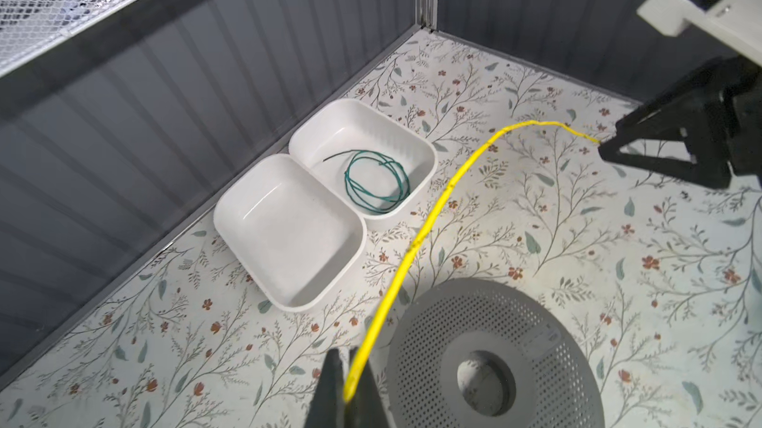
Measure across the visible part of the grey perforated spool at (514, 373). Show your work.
Real size ≈ 19.9 cm
Edges: (387, 373), (592, 373)
Size in the image = 592 - 387 = 205 px
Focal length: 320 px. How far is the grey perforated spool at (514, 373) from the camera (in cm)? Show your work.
Depth = focal length × real size / size in the image = 320 × 19.9 / 205 = 31.1 cm
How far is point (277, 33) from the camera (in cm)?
57.0
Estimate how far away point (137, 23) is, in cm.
42.3
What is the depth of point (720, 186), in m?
0.223
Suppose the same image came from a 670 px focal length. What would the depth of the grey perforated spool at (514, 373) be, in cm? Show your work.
Depth = focal length × real size / size in the image = 670 × 19.9 / 205 = 65.0 cm
